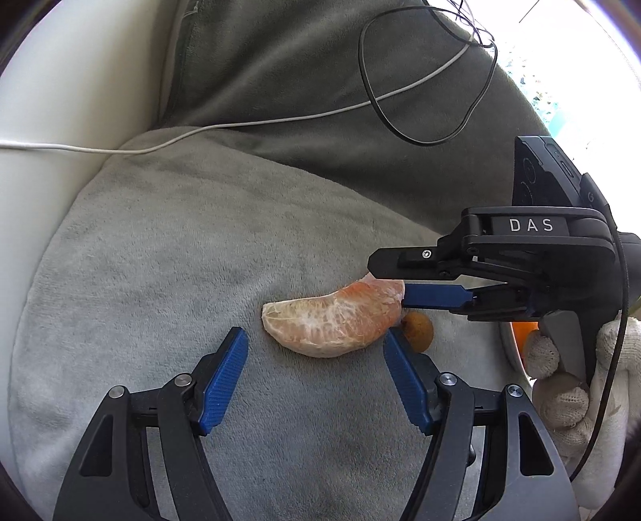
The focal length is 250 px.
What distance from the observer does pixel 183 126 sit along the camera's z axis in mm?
168

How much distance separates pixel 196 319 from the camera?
0.115 meters

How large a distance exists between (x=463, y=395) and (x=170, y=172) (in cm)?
20.3

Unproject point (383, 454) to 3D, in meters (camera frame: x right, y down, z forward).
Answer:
(0.043, 0.118, 0.119)

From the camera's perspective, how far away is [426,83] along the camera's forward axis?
0.150m

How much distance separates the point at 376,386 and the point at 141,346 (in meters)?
0.138

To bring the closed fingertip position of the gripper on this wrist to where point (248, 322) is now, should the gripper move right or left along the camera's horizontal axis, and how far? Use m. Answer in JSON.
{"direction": "left", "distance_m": 0.036}

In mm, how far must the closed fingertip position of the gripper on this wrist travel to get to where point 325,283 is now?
37

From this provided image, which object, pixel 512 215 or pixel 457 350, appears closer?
pixel 512 215

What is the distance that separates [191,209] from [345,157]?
5.78 inches

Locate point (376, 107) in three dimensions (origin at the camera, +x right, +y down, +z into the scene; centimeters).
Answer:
(3.4, -8.9, 11.4)

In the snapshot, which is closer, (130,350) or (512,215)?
(512,215)

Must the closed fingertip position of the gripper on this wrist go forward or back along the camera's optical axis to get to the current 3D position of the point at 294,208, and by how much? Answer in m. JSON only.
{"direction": "forward", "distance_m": 0.048}

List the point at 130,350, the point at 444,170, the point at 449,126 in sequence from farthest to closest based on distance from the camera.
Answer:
the point at 444,170, the point at 449,126, the point at 130,350

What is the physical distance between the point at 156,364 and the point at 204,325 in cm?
3.4

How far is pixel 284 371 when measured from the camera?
12.4cm

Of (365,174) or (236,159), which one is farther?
(365,174)

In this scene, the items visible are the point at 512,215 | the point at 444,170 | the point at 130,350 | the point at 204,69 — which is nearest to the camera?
the point at 512,215

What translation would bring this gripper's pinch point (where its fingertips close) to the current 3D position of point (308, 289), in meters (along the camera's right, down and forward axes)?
(-0.004, -0.021, 0.020)

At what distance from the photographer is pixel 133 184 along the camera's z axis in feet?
0.415

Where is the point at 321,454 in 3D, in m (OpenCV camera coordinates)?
(0.003, 0.102, 0.106)

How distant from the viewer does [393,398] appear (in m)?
0.142

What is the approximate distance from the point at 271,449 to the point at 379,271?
0.109 meters

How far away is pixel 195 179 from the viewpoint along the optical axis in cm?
15.2

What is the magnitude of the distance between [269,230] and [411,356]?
115 mm

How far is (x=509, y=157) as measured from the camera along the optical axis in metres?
0.187

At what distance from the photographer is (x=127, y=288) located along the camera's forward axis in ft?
0.336
